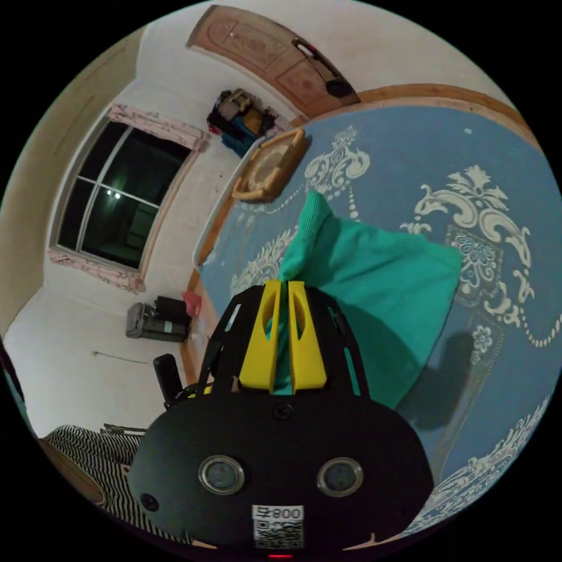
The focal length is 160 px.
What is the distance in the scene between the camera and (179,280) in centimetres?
350.8

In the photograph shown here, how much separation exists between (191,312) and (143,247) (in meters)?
1.975

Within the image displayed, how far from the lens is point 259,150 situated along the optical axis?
3.027ft

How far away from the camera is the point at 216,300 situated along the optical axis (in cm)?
89.2

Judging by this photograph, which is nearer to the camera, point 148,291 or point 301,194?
point 301,194

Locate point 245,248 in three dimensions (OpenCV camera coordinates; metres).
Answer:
(-0.193, -0.197, 0.809)

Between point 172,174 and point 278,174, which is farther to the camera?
point 172,174

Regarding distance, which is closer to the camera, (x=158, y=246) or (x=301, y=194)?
(x=301, y=194)

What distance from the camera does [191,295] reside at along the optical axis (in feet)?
10.110

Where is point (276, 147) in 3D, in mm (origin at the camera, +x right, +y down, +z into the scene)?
(-40, -818, 758)

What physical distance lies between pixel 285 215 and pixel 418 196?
49.4 cm

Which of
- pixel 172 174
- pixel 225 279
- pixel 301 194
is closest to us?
pixel 301 194

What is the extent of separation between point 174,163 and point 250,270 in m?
3.963

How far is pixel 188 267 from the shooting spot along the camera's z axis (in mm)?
3526

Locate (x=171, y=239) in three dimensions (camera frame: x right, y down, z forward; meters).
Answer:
(-2.455, -1.046, 3.052)

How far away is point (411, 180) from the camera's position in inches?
11.95

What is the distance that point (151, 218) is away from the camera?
283.3 centimetres

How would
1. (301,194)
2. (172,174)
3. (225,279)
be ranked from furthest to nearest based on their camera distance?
(172,174) → (225,279) → (301,194)

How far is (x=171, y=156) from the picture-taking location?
2.444 metres

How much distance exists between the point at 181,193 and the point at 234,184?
283.4 cm

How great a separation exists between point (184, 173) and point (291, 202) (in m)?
3.576

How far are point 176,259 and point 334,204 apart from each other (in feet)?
12.603

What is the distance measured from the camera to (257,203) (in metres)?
0.854
